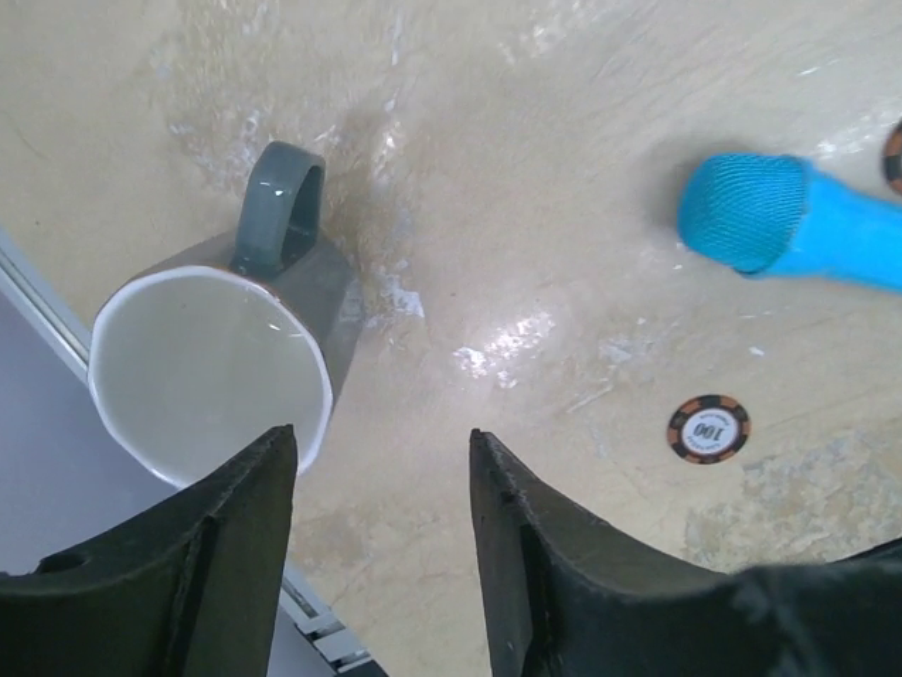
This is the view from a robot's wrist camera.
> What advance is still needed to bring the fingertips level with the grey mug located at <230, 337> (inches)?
1.9 inches
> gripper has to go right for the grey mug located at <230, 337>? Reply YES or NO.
NO
